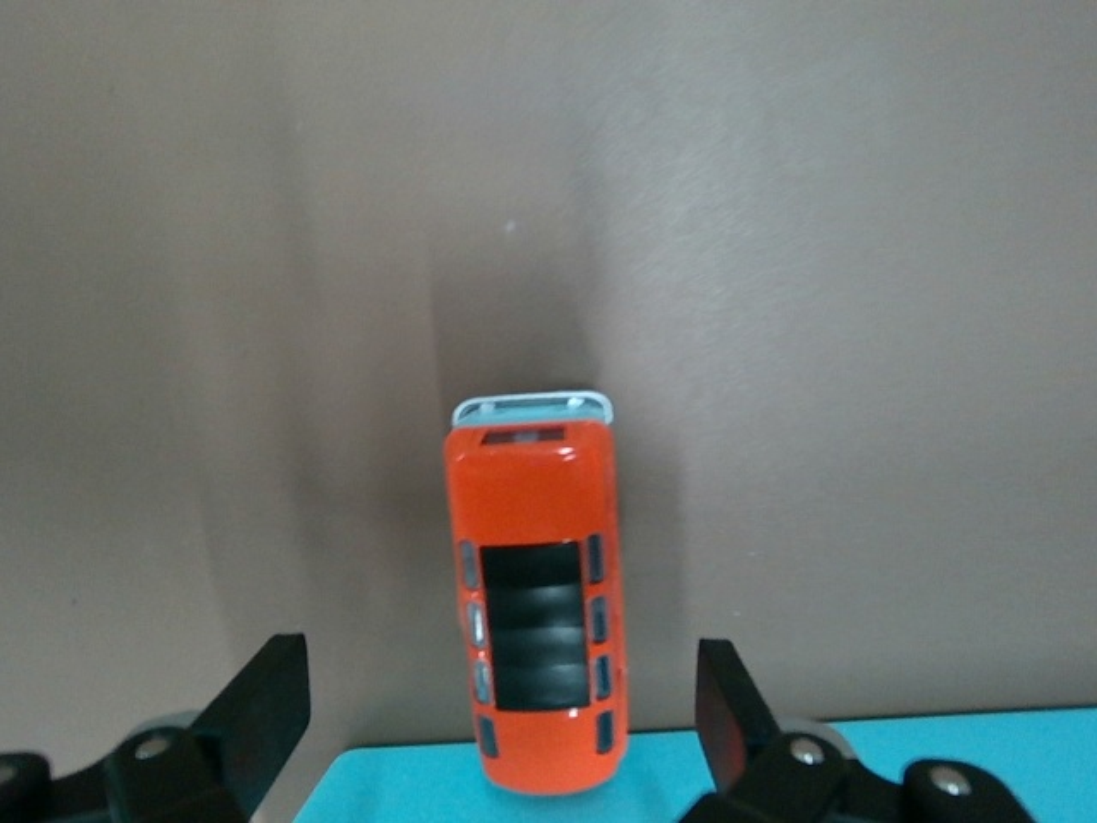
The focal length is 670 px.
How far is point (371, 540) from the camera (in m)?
0.23
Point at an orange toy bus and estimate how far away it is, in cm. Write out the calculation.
Pixel: (532, 479)
Edges: (459, 598), (621, 589)
Size in pixels = √((621 - 459)² + (598 - 589)²) = 162 px
True size ≈ 4.5 cm
Distance = focal length · true size / size in pixels = 670 · 4.5 / 162 = 18.6 cm
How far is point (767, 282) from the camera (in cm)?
21.1
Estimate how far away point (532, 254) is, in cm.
21.1
